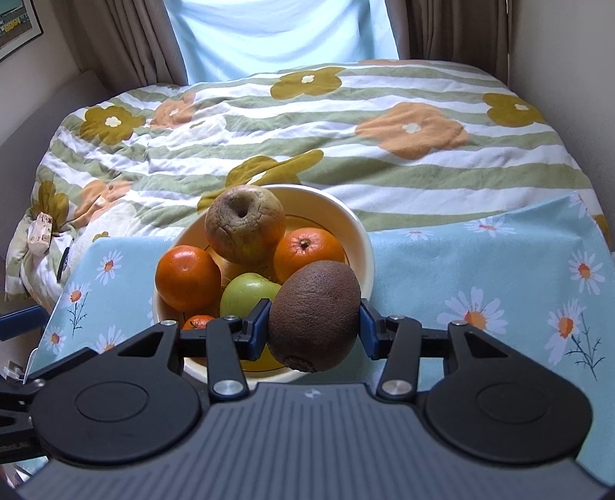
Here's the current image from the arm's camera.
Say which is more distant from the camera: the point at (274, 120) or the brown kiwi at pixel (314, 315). the point at (274, 120)
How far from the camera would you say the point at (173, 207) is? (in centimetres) around 64.3 cm
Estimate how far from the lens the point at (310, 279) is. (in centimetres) around 12.9 cm
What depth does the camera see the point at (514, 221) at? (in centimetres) around 26.4 cm
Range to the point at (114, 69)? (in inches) around 42.9 in
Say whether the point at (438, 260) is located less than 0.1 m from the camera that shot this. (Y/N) N
